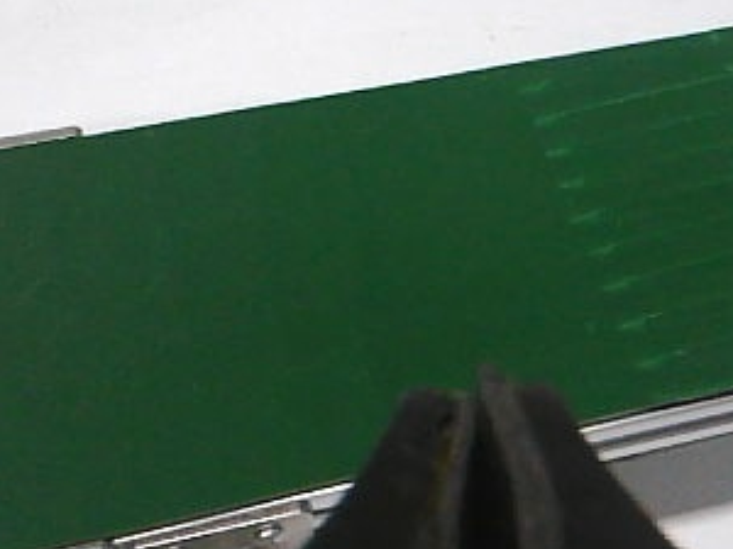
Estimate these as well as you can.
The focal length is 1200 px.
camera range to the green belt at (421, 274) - 15 inches
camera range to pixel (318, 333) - 14 inches
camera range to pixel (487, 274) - 15 inches
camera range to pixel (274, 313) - 15 inches
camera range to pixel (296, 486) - 13 inches
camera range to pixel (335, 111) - 17 inches
